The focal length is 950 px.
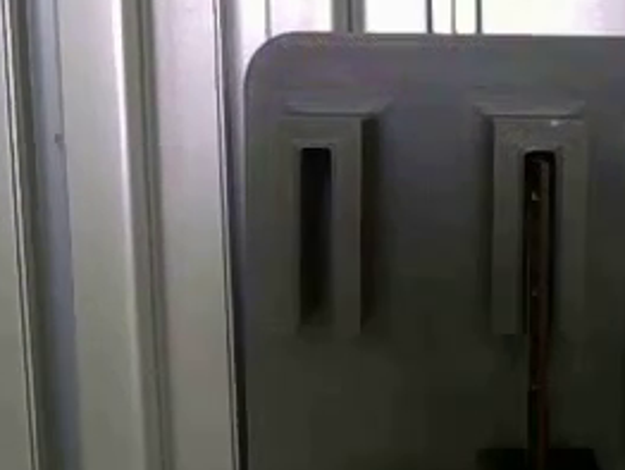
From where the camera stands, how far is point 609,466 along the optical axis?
17.2 centimetres

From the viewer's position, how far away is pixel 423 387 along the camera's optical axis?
174mm

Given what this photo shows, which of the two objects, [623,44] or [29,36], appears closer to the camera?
[623,44]

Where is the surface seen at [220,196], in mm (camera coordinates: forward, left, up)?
(184, 17, 7)

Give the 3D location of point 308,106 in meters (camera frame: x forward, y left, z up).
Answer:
(0.168, 0.000, 0.023)

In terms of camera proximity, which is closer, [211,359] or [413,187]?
[413,187]

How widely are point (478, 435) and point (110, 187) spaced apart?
0.275 feet

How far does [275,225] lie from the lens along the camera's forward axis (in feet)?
0.53

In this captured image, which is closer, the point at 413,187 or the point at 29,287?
the point at 413,187

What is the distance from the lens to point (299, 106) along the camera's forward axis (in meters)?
0.17

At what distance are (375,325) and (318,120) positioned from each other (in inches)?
1.59

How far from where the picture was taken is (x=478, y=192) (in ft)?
0.55

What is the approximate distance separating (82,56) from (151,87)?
0.55 inches

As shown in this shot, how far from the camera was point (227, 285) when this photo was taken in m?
0.19

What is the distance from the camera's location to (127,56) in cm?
18.3

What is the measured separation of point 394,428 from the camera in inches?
6.93

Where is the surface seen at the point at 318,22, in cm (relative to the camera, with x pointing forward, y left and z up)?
(17.6, -0.1, 4.0)

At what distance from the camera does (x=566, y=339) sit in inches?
6.55

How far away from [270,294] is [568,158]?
0.06 m

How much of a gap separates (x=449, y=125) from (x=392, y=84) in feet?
0.04

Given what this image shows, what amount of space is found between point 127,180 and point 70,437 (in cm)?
5.3
